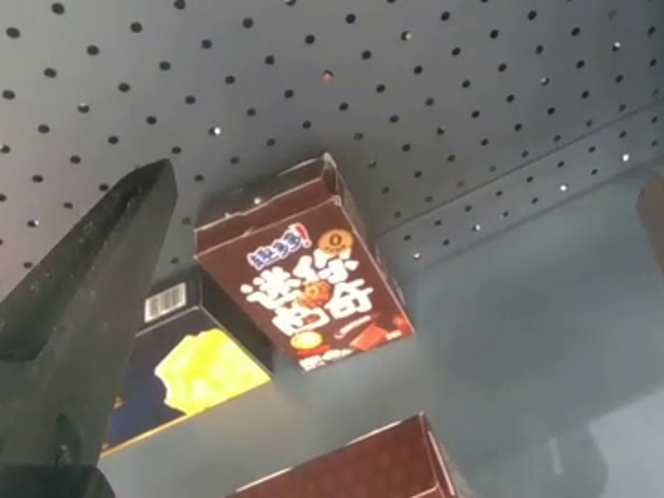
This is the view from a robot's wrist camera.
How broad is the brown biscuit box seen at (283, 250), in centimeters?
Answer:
9.4
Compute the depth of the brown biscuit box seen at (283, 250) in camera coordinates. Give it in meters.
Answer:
0.359
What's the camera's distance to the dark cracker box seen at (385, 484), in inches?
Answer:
8.6
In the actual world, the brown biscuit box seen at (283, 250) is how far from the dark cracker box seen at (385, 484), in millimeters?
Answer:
169
